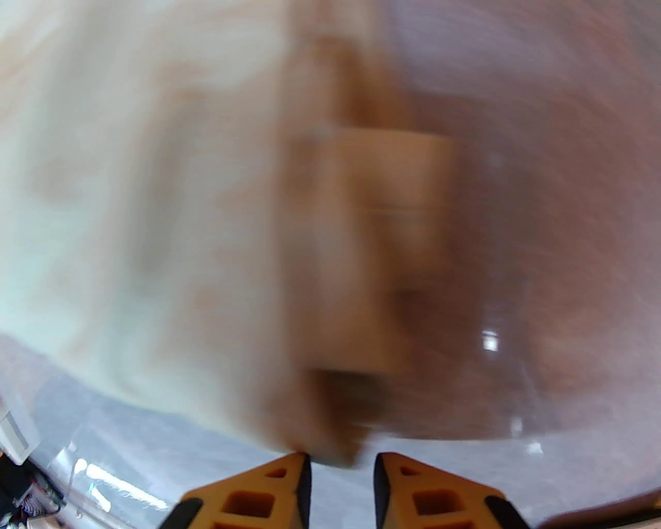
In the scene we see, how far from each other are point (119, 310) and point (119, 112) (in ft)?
0.208

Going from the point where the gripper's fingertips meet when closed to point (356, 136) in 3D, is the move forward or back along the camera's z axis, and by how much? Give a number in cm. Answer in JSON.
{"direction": "back", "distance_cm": 1.9}

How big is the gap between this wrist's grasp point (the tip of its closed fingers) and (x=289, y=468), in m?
0.019

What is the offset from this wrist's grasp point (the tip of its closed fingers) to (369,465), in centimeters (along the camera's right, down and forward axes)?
(1.0, 1.1, 1.2)

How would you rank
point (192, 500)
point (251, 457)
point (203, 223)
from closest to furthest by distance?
point (192, 500)
point (203, 223)
point (251, 457)

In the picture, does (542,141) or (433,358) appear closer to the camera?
(542,141)

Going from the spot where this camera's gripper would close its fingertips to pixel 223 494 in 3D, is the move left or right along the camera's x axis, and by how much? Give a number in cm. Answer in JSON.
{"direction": "left", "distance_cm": 2.6}

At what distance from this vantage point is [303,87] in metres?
0.069

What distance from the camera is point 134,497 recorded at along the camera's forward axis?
0.161m

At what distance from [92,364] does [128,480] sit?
0.326 ft

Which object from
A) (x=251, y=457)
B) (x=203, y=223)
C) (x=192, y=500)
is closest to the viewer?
(x=192, y=500)

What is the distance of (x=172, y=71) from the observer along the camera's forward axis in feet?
0.241

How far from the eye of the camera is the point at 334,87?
68 millimetres

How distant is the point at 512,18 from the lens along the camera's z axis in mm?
53

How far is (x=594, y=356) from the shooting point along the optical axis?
76mm

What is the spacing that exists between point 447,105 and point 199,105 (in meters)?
0.060

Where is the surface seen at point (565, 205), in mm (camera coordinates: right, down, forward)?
(56, -18, 68)

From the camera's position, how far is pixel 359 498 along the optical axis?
0.110 metres

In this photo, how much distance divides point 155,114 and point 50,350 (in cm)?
11.8

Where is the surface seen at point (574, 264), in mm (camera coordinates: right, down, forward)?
(61, -5, 71)

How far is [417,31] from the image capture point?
60 mm

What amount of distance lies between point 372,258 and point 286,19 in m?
0.062

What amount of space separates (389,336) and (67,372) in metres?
0.150

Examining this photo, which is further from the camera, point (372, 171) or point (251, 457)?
point (251, 457)

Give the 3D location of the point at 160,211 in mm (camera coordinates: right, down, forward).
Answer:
(-47, -19, 84)

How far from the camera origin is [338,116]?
0.231 feet

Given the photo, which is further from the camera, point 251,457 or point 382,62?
point 251,457
